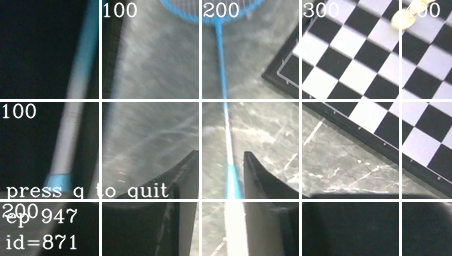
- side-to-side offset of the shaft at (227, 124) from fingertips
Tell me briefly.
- It's 0.2 cm to the right.
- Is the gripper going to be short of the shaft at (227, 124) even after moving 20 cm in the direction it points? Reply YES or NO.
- NO
